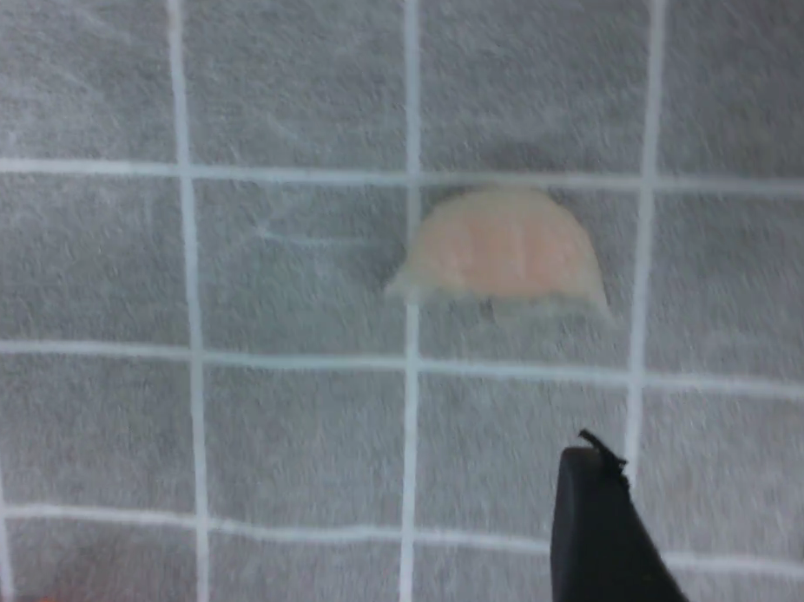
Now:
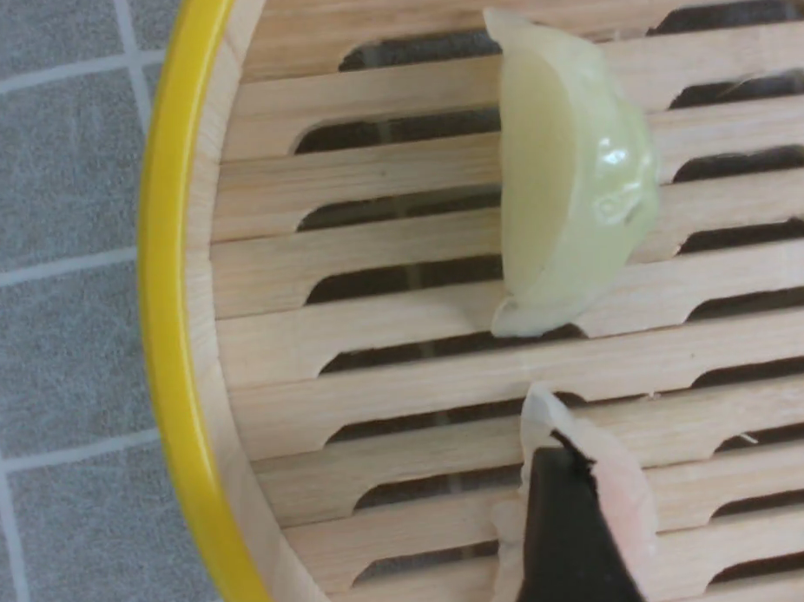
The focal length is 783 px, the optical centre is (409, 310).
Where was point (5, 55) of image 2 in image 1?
out of view
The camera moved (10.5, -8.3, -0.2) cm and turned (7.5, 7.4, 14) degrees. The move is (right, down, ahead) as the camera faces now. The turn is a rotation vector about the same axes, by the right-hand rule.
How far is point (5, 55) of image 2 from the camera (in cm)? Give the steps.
Same point in image 1: out of view, so can't triangulate
Depth ≈ 15.8 cm
